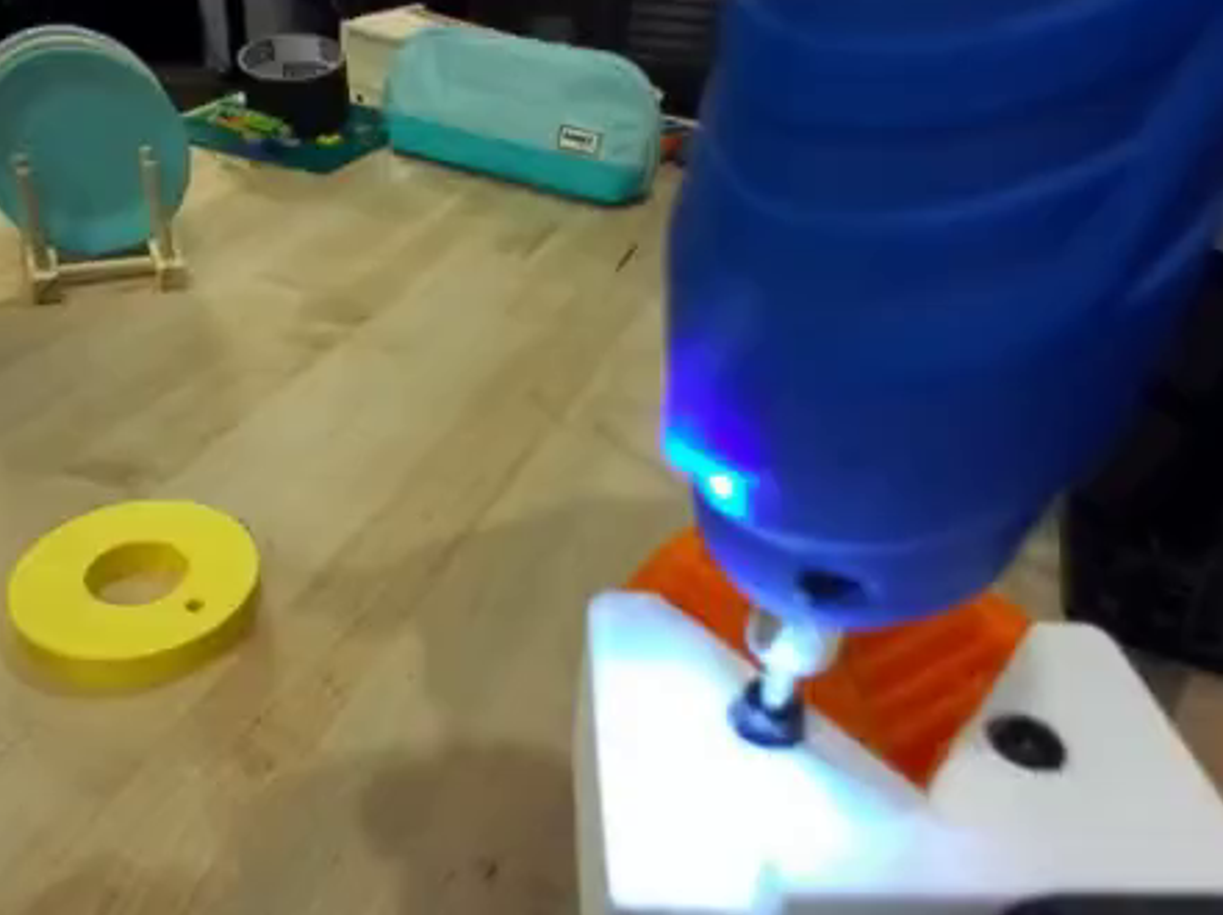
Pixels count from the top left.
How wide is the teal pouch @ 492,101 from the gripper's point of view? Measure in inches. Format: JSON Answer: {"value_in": 4.0}
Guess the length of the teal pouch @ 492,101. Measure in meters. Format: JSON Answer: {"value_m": 0.224}
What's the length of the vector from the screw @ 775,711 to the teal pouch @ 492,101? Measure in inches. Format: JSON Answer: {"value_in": 28.5}
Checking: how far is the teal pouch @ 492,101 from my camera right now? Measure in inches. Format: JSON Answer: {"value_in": 30.5}
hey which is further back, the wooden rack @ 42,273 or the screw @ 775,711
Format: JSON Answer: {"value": "wooden rack"}
